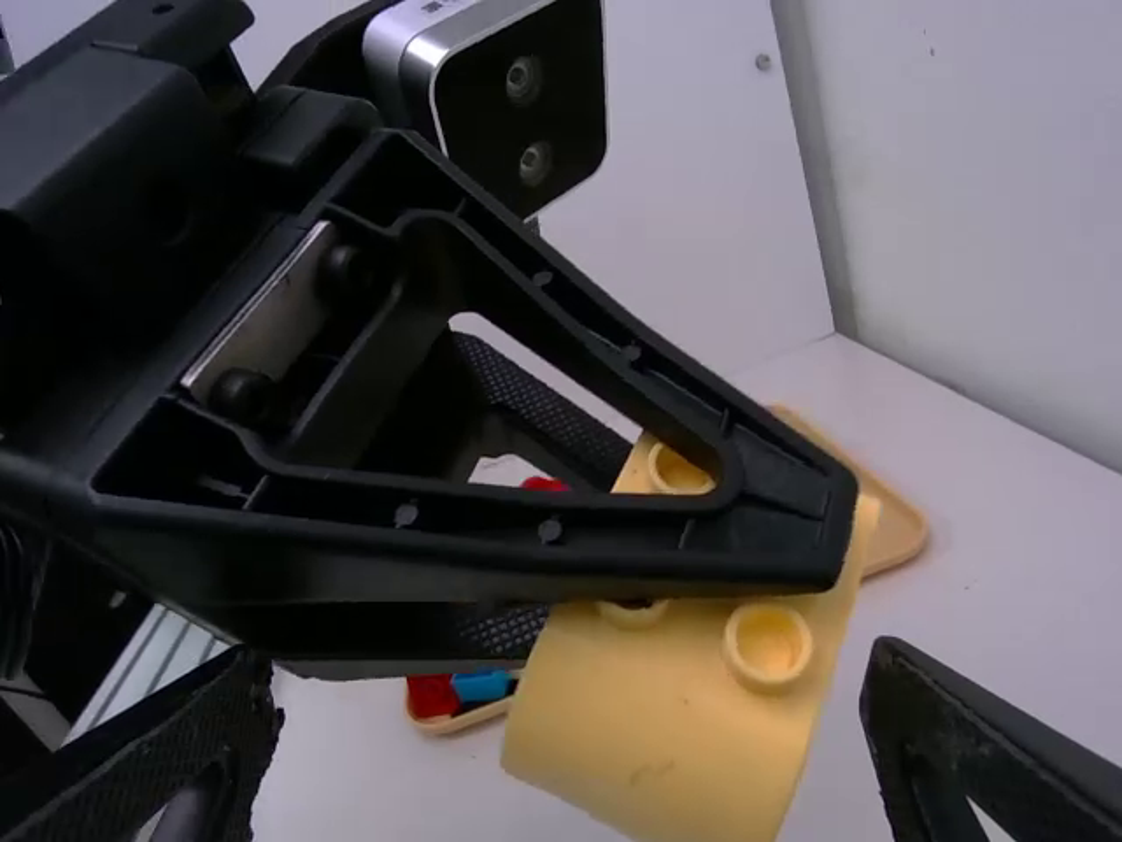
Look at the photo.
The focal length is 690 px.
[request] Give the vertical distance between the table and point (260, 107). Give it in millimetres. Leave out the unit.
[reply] 343
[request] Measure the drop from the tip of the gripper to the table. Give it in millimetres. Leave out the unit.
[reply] 262
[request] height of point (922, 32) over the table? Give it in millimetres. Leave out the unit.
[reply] 291
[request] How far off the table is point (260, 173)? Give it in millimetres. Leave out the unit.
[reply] 335
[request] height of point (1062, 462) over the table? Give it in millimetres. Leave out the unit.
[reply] 0
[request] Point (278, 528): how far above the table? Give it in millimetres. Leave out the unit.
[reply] 304
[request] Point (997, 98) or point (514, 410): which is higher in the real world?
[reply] point (514, 410)
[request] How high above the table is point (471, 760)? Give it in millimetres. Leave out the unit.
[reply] 0
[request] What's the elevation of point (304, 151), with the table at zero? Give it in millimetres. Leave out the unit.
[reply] 336
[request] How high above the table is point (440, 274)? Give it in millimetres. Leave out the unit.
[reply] 316
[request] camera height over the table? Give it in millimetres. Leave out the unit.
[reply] 330
